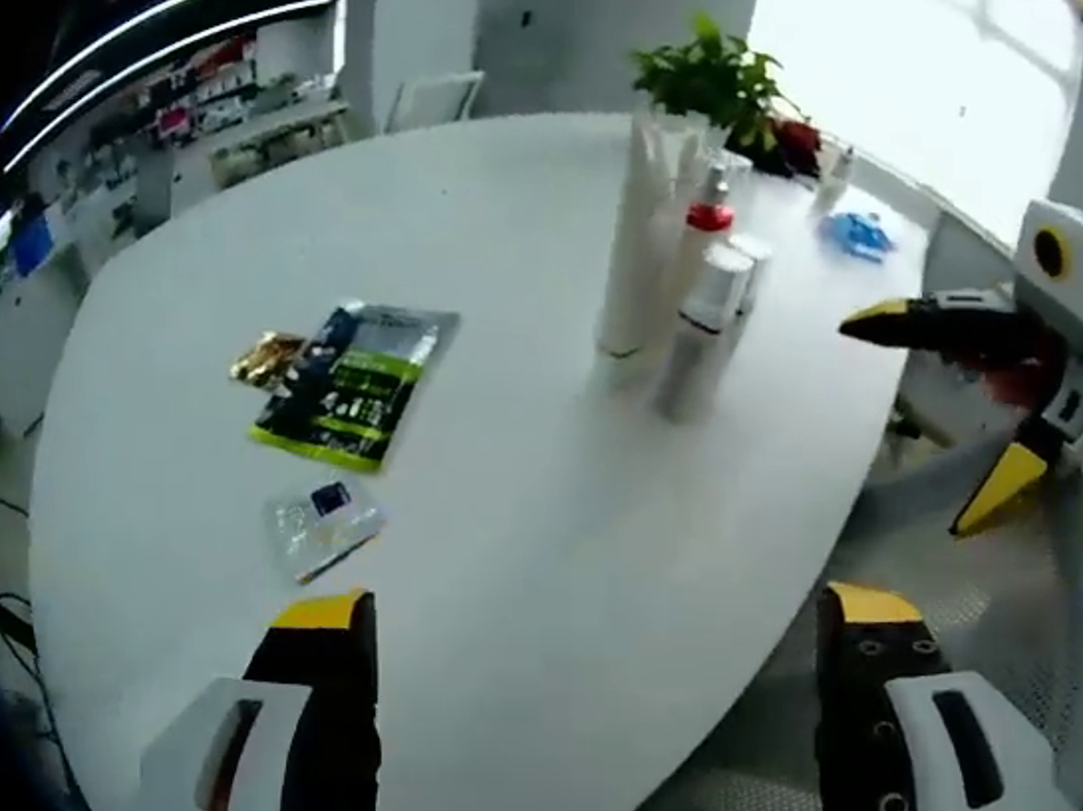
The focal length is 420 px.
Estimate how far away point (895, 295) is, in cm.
53.9
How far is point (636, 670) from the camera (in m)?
0.179
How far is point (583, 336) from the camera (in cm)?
33.5
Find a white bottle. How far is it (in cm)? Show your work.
Location: (696, 358)
Edge pixels: (675, 326), (727, 340)
Size in the image = sqrt((727 - 675)^2 + (340 - 326)^2) = 54 px
Actual size ≈ 3.1 cm
Depth = focal length * actual size / size in the image = 420 * 3.1 / 54 = 24.1 cm
